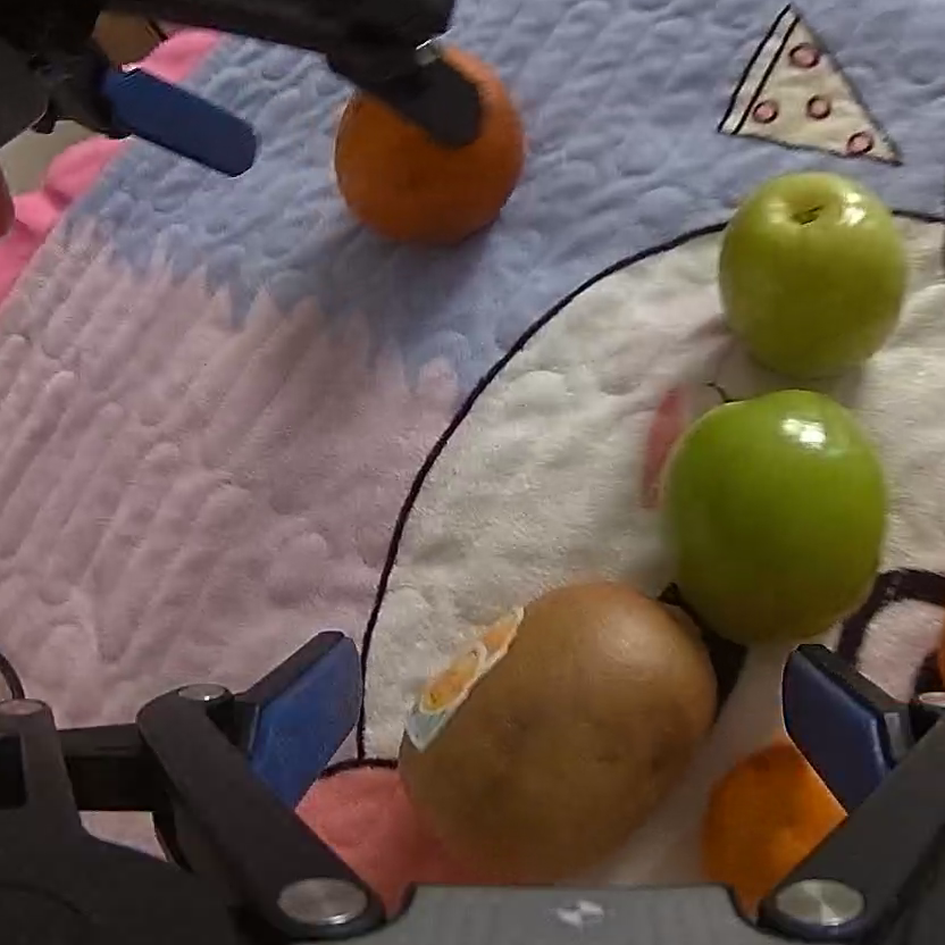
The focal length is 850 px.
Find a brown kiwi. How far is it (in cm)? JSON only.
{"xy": [562, 730], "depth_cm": 14.4}
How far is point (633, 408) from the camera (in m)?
0.208
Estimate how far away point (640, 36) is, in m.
0.251
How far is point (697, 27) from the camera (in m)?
0.247
